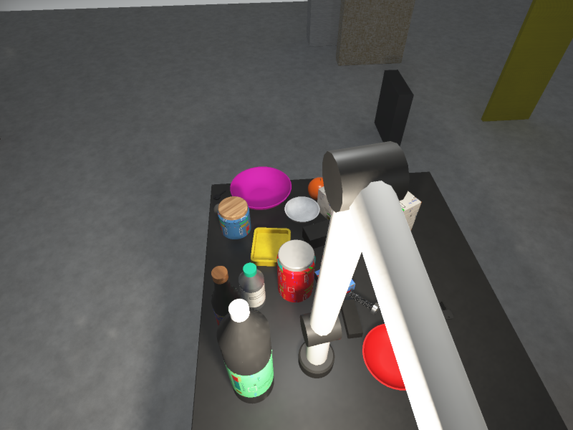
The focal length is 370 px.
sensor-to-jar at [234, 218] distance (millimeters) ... 977
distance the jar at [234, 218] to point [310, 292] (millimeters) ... 278
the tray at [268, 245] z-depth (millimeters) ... 1024
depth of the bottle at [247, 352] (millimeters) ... 577
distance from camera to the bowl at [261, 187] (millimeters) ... 1185
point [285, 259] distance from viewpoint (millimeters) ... 816
